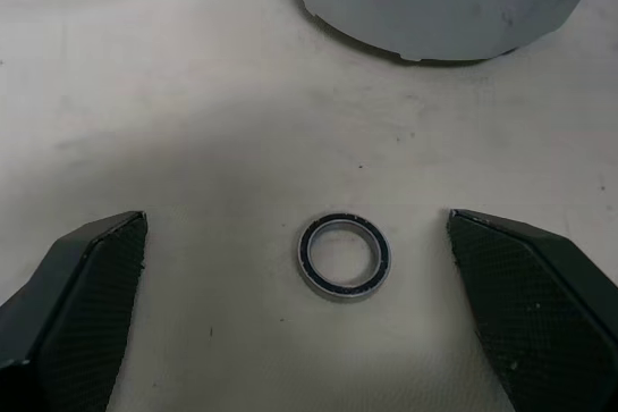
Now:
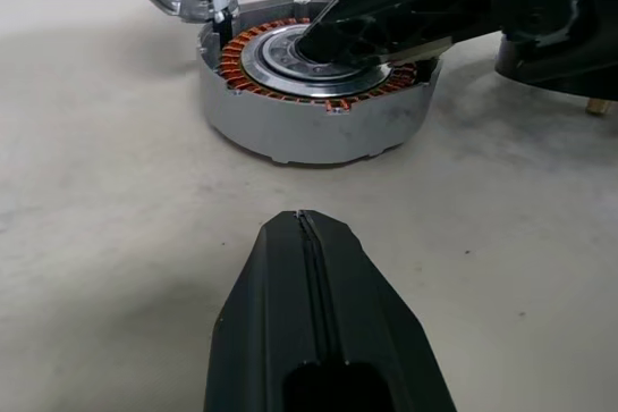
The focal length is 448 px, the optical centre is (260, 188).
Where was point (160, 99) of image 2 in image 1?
out of view
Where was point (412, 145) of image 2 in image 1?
[559, 32]
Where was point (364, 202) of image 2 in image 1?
[519, 108]
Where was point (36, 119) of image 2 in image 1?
[81, 13]
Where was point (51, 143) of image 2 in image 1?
[110, 45]
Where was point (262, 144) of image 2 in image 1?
[388, 37]
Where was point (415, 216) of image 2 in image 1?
[584, 124]
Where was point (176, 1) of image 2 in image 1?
out of view
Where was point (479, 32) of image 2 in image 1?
out of view
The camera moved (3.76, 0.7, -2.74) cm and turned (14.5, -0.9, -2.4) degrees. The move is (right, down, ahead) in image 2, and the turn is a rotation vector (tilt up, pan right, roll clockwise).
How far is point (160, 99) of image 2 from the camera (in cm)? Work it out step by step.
Same point in image 1: out of view, so can't triangulate
Estimated depth ≈ 19.2 cm
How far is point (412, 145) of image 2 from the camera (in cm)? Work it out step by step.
Same point in image 1: (559, 32)
Lens distortion: too large to triangulate
Estimated depth ≈ 16.7 cm
